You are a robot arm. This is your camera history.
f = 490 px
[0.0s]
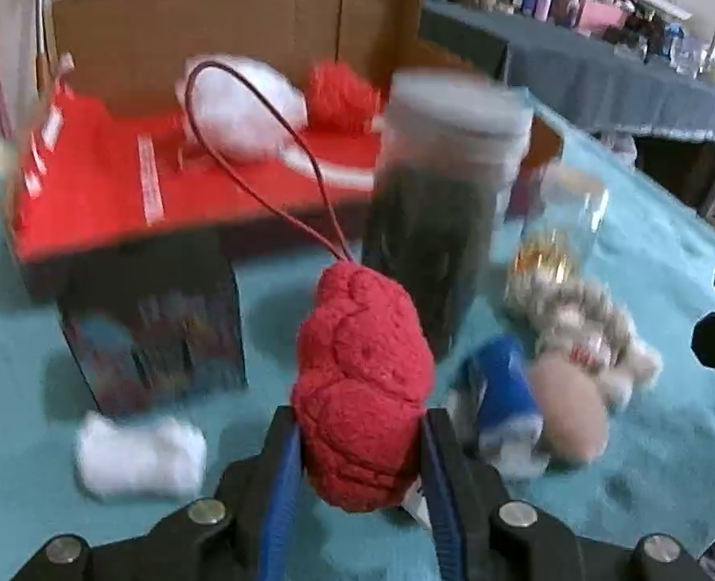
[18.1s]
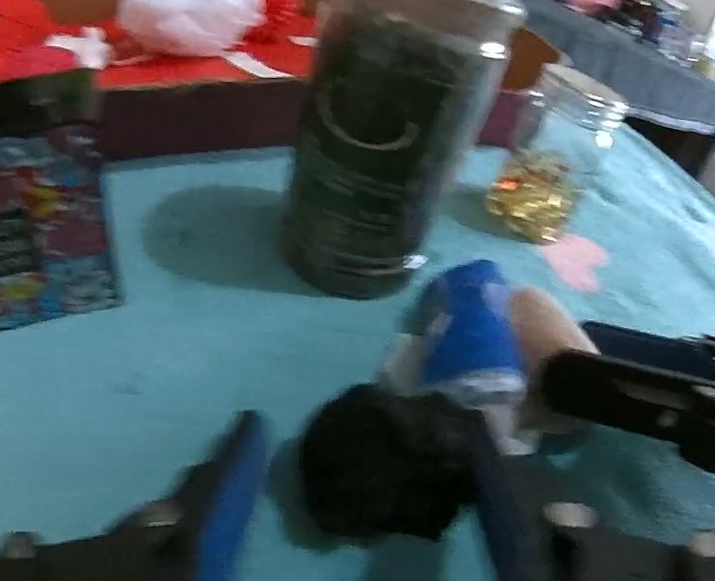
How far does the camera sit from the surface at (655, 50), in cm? 107.1 centimetres
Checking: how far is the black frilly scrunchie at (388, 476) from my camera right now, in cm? 9.7 centimetres
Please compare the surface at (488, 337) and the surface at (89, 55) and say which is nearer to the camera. the surface at (488, 337)
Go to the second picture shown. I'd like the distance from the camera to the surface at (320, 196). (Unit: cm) 15.0 centimetres
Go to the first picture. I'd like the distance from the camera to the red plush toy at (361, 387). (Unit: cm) 11.0 centimetres
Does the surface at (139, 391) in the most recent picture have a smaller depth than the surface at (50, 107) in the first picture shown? yes
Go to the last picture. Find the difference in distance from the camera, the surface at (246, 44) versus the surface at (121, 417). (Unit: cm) 21.2 centimetres
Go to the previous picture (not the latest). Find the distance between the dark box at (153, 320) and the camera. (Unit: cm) 15.5 centimetres
